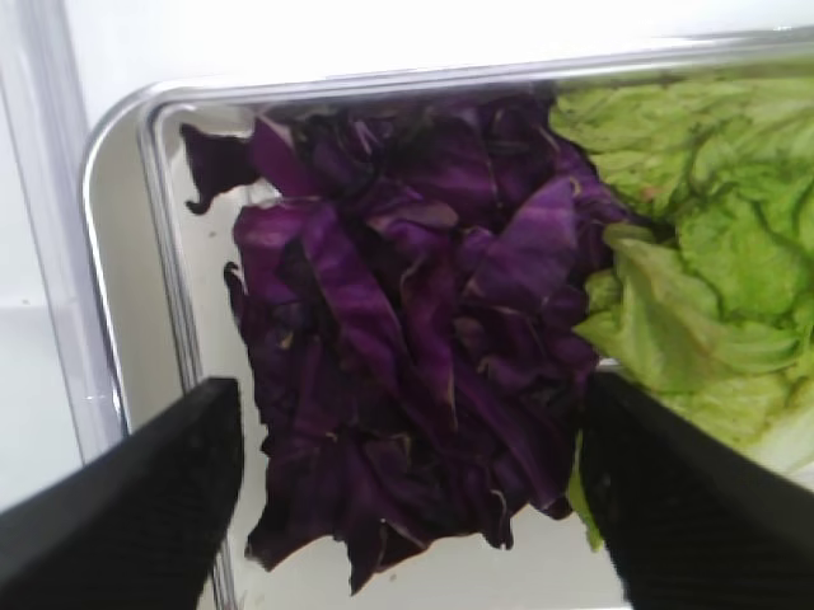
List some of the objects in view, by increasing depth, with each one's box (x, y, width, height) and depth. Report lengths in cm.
1. green lettuce: [552, 76, 262, 397], 15.7 cm
2. purple cabbage: [182, 92, 444, 500], 16.2 cm
3. clear plastic container: [0, 0, 126, 461], 17.5 cm
4. clear plastic container: [83, 32, 731, 578], 18.2 cm

